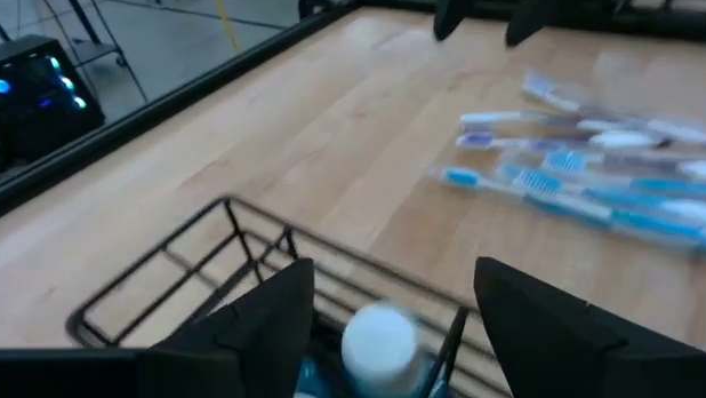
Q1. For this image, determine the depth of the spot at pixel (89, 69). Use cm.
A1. 292.0

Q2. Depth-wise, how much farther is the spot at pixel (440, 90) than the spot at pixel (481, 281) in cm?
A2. 31.5

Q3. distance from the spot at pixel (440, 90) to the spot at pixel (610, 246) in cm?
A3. 24.4

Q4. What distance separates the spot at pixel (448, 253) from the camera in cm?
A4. 25.3

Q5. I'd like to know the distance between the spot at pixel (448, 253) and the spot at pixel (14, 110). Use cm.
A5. 252.4

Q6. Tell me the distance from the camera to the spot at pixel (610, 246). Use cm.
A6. 24.3

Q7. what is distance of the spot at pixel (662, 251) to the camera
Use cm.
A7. 23.6

